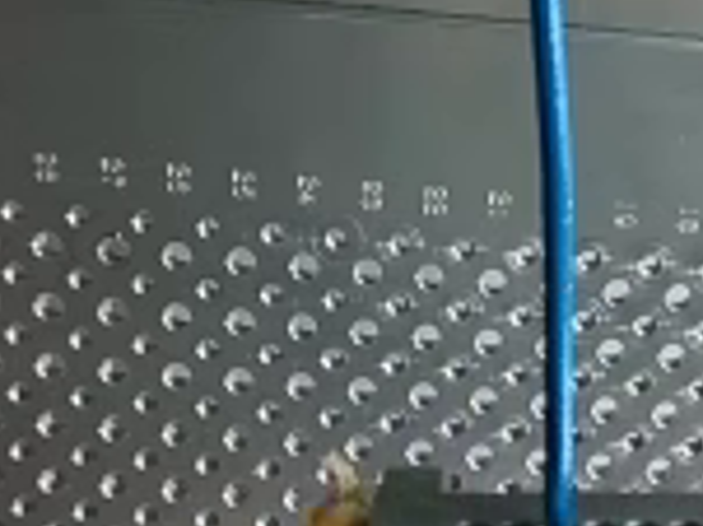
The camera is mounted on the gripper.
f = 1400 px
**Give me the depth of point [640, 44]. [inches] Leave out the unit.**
16.5

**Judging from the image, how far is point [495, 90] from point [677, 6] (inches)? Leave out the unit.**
2.4

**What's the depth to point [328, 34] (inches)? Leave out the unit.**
17.1

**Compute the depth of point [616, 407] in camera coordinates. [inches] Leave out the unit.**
17.7

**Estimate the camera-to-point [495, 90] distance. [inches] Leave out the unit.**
16.9

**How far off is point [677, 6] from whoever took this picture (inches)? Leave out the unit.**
16.4

